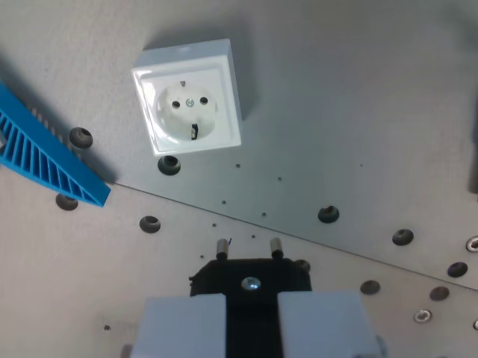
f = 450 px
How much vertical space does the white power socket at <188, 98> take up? 0.052 m.
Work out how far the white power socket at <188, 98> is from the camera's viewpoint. 0.304 m.
